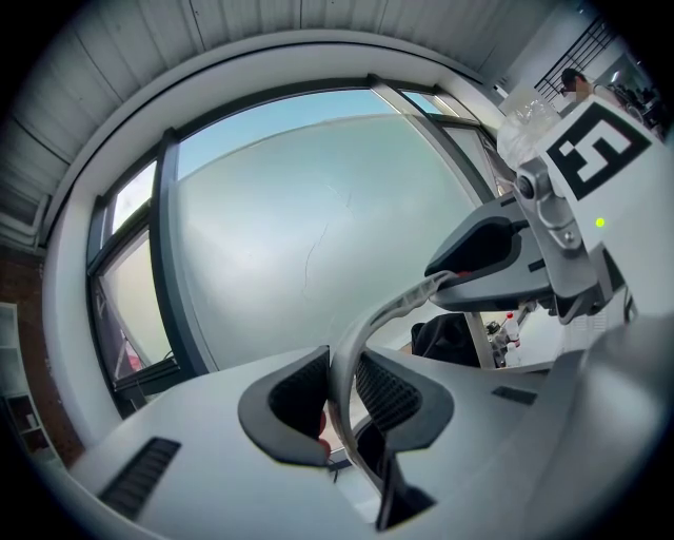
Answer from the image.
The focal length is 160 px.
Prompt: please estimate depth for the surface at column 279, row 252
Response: 614 mm

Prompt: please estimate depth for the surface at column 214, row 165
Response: 656 mm

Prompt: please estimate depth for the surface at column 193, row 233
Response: 586 mm

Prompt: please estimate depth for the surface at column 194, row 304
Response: 541 mm

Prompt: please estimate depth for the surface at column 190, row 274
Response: 557 mm

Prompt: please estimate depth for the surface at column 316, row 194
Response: 674 mm

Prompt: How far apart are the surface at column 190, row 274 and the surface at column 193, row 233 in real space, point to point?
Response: 194 mm

